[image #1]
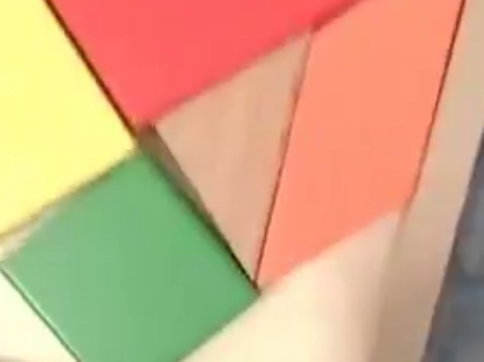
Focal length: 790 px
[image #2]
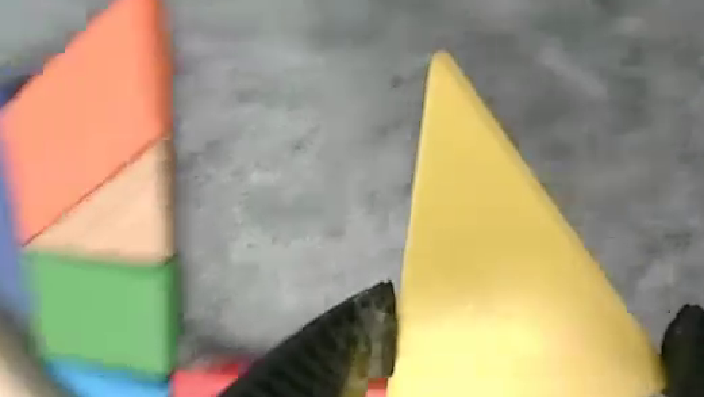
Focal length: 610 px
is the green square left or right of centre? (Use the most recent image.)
left

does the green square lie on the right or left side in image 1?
left

